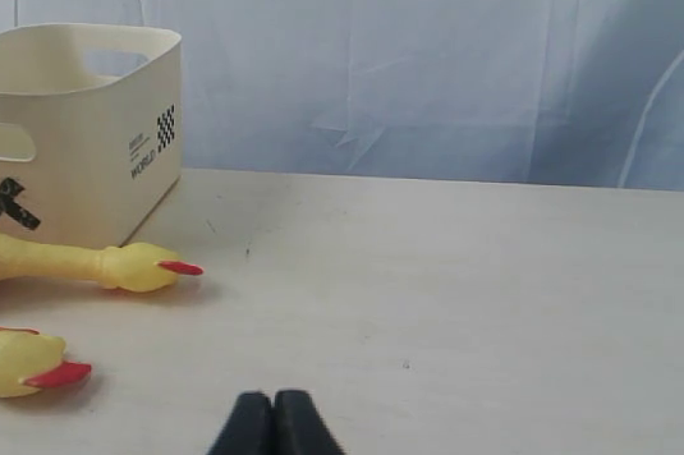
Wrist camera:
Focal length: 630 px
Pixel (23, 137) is 4.3 inches above the table.
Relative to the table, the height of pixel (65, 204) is 2.2 inches.
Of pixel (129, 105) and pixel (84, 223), pixel (129, 105) is higher.
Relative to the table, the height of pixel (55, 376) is 0.9 inches.
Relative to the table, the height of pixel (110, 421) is 0.0 inches.
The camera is 11.0 inches above the table.
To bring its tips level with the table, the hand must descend 7.4 inches.
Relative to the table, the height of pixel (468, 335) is 0.0 inches.
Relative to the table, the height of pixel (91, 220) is 1.5 inches.
